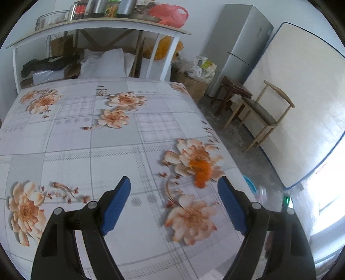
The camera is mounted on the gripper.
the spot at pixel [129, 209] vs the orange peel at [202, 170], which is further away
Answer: The orange peel at [202, 170]
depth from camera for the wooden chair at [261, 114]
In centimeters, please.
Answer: 98 cm
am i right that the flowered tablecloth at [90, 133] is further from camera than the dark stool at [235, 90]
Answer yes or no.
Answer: No
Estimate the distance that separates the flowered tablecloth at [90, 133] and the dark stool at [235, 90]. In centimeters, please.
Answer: 143 cm
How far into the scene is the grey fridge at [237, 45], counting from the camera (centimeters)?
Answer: 119 cm
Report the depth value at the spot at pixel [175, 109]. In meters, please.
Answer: 0.38 m
